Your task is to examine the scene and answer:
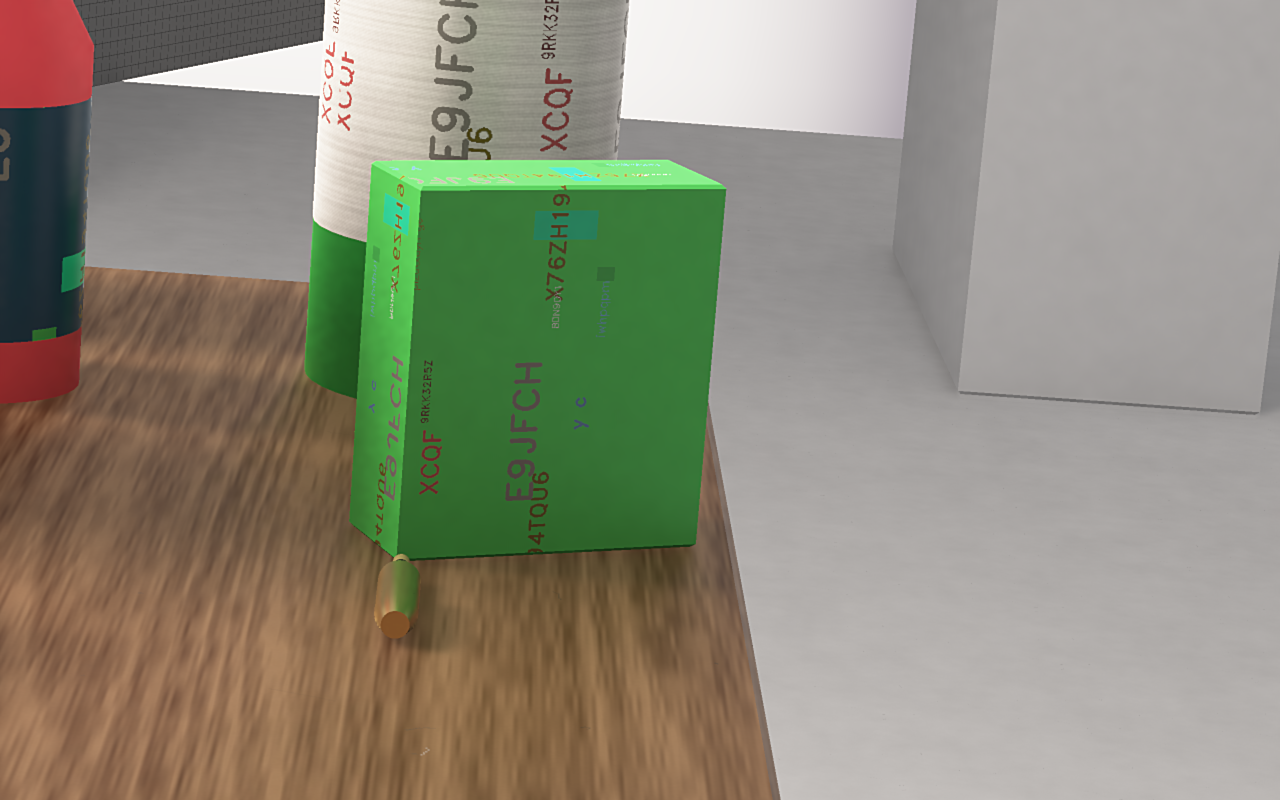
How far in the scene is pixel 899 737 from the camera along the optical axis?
8.783 feet

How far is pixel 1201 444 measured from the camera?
11.880ft

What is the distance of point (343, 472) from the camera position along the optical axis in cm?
85.3

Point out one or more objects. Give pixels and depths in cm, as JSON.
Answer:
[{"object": "plug", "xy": [397, 597], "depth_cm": 73.2}]

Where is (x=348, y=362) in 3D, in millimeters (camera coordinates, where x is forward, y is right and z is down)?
(922, -73, -9)

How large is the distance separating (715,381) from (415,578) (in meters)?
2.971

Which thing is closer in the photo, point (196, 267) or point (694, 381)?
point (694, 381)

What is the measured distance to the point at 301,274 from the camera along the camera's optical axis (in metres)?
4.057

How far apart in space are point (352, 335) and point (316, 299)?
0.72 inches

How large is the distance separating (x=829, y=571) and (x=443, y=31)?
7.255 ft

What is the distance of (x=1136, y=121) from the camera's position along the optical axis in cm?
368.3

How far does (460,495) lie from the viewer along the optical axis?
78.8cm

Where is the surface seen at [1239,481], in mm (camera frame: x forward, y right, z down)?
(3490, 566, 77)

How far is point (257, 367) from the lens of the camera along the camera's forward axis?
946mm

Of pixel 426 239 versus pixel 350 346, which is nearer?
pixel 426 239

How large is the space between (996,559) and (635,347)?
2387mm

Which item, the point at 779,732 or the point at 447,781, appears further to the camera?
the point at 779,732

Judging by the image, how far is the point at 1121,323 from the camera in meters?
3.733
